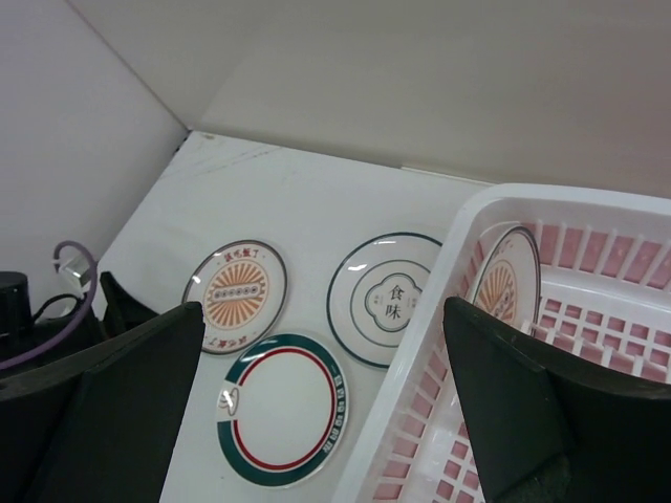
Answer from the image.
The spot at 200,242 is at a depth of 69.4 cm.
Subtracting the depth of the spot at 481,369 from that of the spot at 102,309 gives 54.5 cm.
In camera coordinates, the spot at 568,361 has a depth of 8.6 cm.
The estimated depth of the spot at 42,167 from the camera is 70.0 cm.
The Euclidean distance from the spot at 200,242 to the spot at 58,182 measures 29.0 cm.
